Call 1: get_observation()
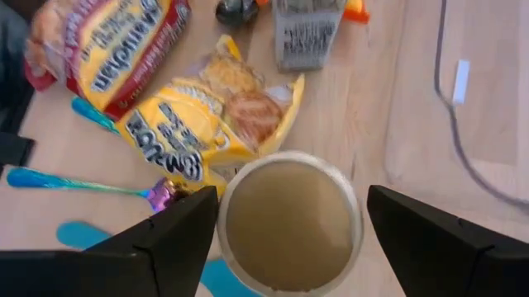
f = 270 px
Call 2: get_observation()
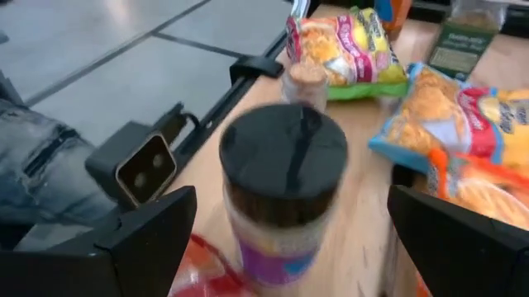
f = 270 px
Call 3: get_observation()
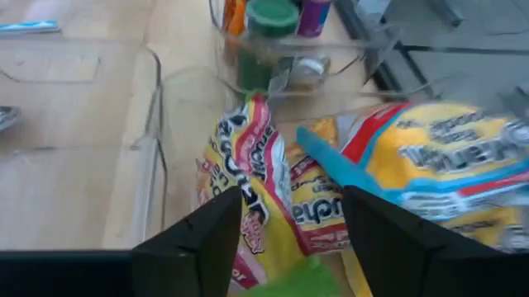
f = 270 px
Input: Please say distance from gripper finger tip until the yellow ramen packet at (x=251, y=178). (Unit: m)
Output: 0.031 m
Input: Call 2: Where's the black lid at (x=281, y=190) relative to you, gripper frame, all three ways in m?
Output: 0.006 m to the left, 0.017 m up, 0.026 m back
